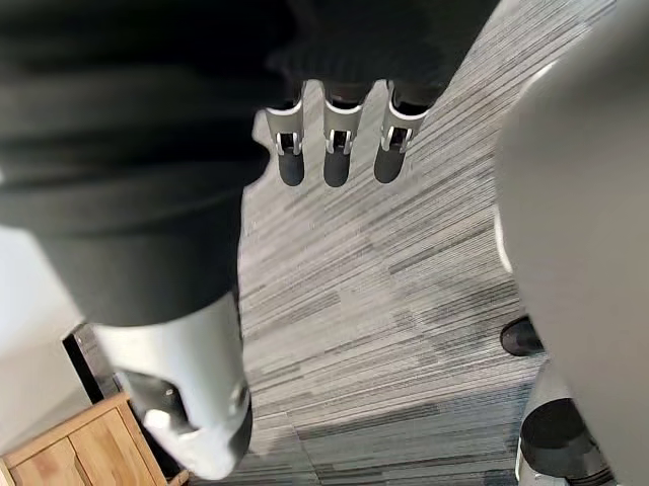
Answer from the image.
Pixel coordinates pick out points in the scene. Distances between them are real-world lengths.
Measured point to point, the spot at x=147, y=453 and the spot at x=389, y=269 are 0.99 metres apart.
From the lens, the spot at x=389, y=269 is about 0.64 metres away.
distance from the spot at x=641, y=429 to the spot at x=24, y=42 is roughly 0.18 metres
The spot at x=599, y=112 lies at roughly 0.11 metres from the camera.
The camera is separated from the spot at x=147, y=453 by 0.98 metres.
Looking through the camera, the spot at x=452, y=289 is about 0.59 metres away.
The range from the camera to the spot at x=641, y=429 is 0.10 metres.
Between the spot at x=24, y=42 and the spot at x=281, y=339, the object deeper in the scene is the spot at x=281, y=339.
